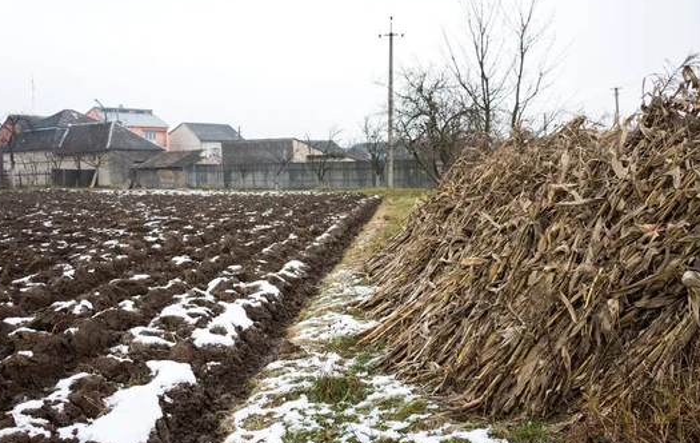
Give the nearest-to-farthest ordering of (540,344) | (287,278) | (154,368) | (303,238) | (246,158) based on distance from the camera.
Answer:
(540,344) → (154,368) → (287,278) → (303,238) → (246,158)

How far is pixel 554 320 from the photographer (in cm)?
375

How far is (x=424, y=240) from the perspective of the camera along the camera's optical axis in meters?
6.69

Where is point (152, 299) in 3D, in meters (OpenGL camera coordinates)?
(-2.29, -0.90, -6.22)

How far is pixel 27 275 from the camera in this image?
7.49 meters

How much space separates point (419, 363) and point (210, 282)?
3.92 m

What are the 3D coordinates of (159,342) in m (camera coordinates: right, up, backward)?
(-1.78, -1.12, -5.00)

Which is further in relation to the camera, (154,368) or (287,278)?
(287,278)

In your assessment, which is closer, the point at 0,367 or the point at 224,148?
the point at 0,367

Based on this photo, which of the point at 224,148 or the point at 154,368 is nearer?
the point at 154,368

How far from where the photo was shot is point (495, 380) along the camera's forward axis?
372cm

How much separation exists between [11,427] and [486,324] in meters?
3.32

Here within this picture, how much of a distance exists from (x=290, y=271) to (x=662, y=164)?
18.0ft

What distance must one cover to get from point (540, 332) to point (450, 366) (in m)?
0.77

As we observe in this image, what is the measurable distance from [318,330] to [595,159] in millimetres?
3255

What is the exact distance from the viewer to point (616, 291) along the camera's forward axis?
348 centimetres

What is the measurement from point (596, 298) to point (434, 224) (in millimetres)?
3560

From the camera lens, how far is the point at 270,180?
39.7 metres

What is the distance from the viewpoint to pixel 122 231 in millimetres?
11872

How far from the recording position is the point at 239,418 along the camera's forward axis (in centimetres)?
410

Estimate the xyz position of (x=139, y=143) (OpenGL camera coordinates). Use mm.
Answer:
(-19192, 7106, -48542)

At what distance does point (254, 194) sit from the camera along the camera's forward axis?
96.4ft

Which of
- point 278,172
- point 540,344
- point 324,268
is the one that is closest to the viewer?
point 540,344
